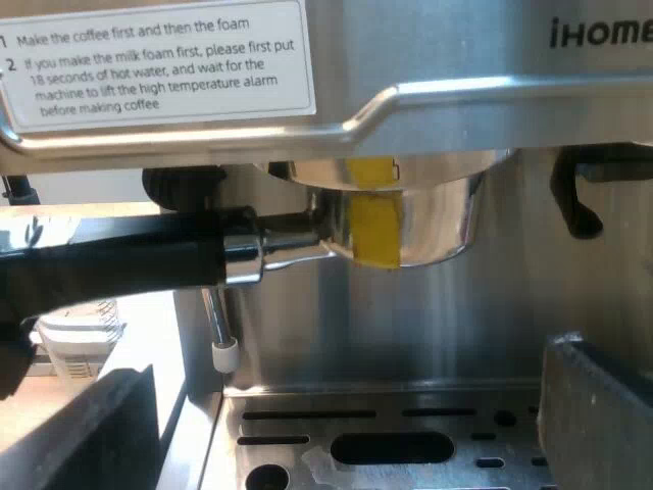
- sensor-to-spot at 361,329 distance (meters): 0.309
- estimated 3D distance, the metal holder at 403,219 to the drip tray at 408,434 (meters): 0.138
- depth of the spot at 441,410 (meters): 0.309
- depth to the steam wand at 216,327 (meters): 0.299
